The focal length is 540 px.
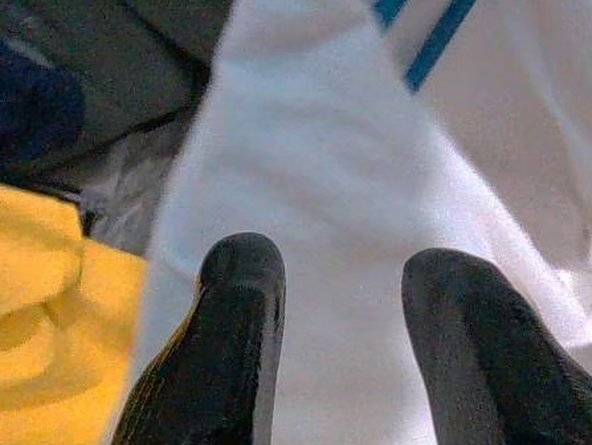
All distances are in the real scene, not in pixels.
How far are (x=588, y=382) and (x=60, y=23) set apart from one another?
1.16 metres

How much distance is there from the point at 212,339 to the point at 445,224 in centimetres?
9.7

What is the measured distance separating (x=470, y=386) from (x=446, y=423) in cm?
1.5

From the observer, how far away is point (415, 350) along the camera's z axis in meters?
0.10

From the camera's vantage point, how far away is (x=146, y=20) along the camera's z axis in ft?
3.46

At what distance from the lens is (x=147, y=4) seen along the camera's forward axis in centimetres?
100.7

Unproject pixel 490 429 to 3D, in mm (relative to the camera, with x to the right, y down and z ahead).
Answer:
(23, 24, 61)

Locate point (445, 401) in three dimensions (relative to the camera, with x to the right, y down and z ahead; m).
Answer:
(0.023, 0.027, 0.080)

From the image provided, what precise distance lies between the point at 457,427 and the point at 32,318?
71.5cm

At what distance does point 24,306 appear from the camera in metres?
0.66

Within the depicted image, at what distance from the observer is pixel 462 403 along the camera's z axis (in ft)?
0.23

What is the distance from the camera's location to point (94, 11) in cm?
102.4

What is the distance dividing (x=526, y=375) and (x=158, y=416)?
1.68 inches

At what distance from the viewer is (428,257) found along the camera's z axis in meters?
0.09

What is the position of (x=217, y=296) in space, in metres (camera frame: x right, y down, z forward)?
(-0.011, 0.010, 0.076)

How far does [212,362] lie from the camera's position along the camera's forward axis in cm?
6.4

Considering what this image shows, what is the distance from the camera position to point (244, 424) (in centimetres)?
5.9

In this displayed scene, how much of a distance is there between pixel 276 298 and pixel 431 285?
1.03 inches
